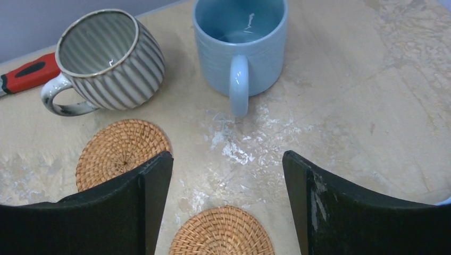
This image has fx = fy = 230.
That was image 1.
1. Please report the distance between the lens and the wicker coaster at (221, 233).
22.1 cm
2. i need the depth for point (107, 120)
27.9 cm
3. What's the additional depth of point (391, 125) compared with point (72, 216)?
19.8 cm
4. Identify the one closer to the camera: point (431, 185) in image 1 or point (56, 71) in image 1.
point (431, 185) in image 1
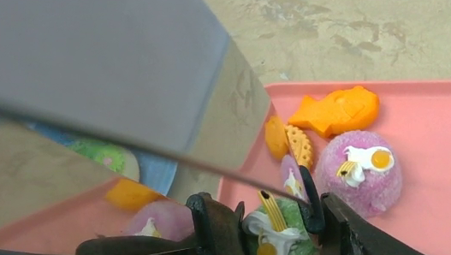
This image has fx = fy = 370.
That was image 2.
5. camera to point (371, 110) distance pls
24.4 cm
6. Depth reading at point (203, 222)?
11.3 cm
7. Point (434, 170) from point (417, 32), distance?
12.2 cm
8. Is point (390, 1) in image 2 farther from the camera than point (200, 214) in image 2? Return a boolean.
true
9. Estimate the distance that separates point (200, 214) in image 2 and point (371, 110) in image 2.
17.1 cm
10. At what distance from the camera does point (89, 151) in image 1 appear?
26.1 cm
